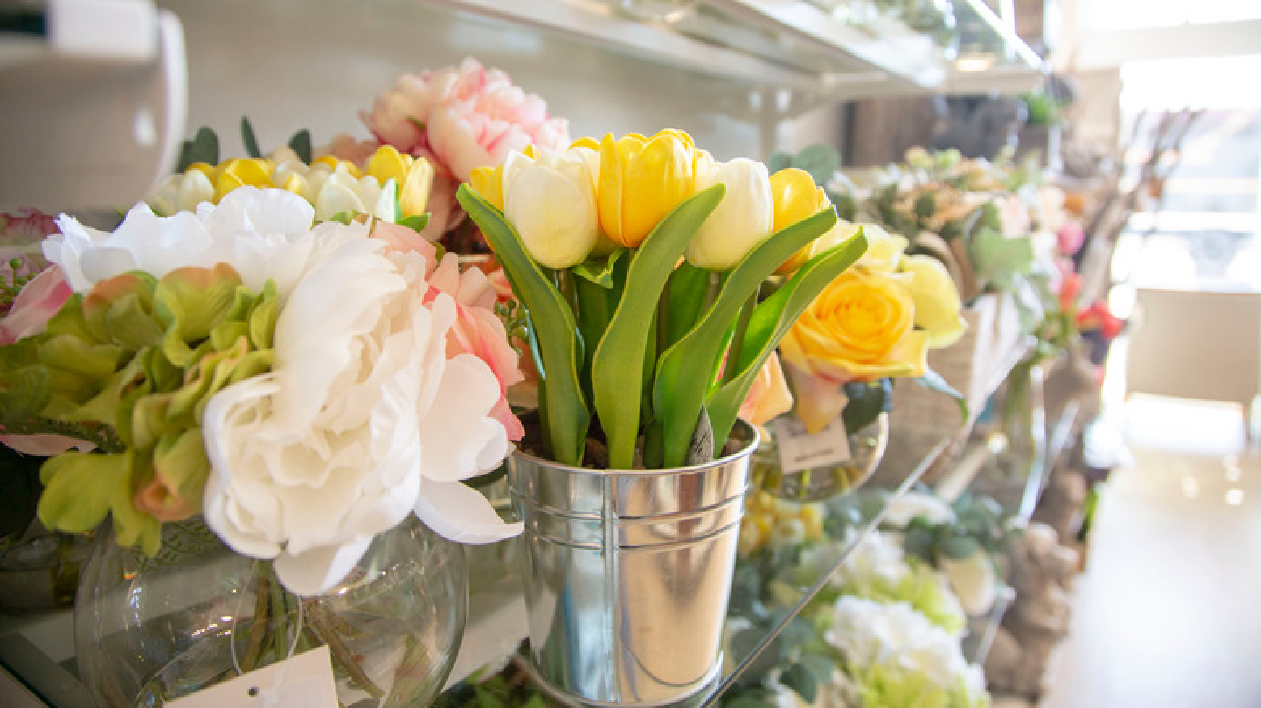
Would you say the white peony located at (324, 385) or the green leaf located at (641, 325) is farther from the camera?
the green leaf
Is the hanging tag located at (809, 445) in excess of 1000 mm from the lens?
no
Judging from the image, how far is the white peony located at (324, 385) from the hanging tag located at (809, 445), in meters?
about 0.442 m
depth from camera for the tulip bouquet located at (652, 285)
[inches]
about 15.0 in
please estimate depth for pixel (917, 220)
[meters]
about 0.923 m
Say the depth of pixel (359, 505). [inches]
about 12.3 in
